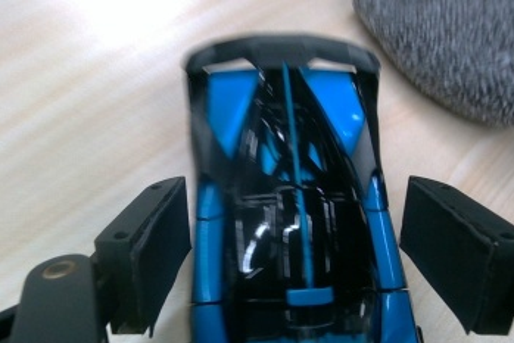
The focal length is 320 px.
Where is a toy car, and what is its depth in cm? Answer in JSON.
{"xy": [299, 289], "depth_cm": 7.5}
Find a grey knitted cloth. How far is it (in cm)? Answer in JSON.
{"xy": [483, 52], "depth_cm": 13.9}
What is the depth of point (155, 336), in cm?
10.5
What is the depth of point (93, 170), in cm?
12.5
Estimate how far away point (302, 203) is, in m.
0.082
